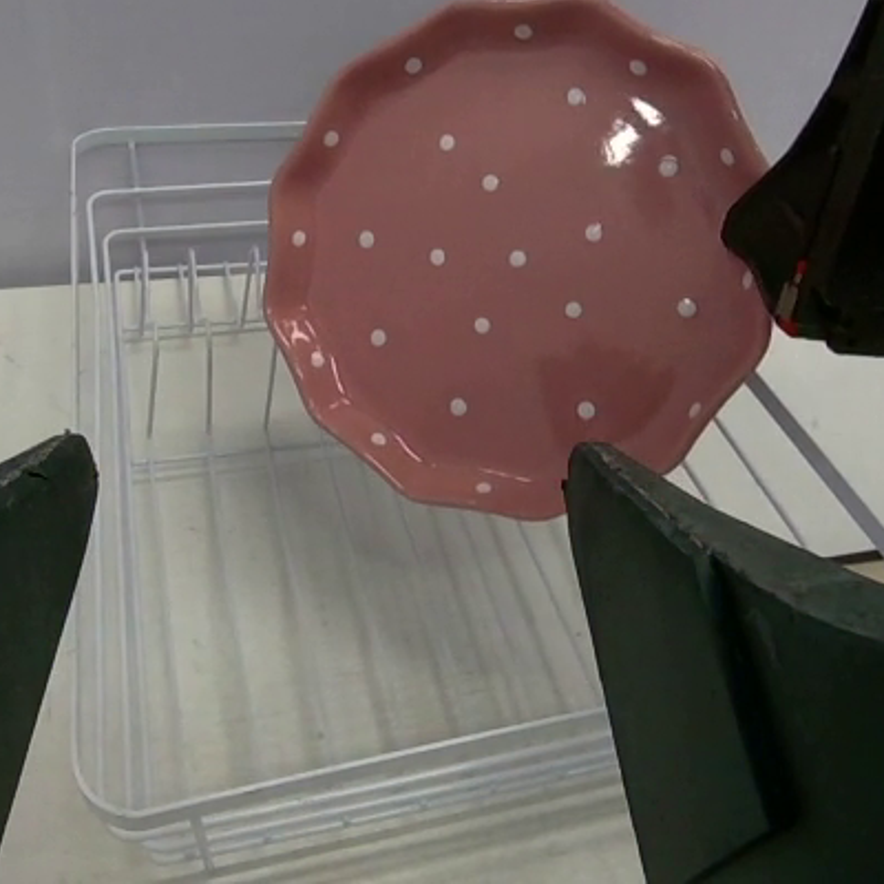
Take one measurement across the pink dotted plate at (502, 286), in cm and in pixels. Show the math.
Real size ≈ 19.0 cm
Opposite edges: (512, 1), (520, 516)
Size in the image = √((520 − 512)² + (516 − 1)²) = 515 px
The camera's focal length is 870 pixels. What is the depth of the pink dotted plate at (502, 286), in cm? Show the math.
Distance = focal length × real size ÷ size in the image = 870 × 19.0 ÷ 515 = 32.1 cm
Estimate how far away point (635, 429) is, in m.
0.316
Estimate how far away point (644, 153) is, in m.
0.318
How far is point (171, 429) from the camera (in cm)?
48.3
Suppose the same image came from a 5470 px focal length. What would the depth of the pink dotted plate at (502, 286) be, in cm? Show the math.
Distance = focal length × real size ÷ size in the image = 5470 × 19.0 ÷ 515 = 201.8 cm
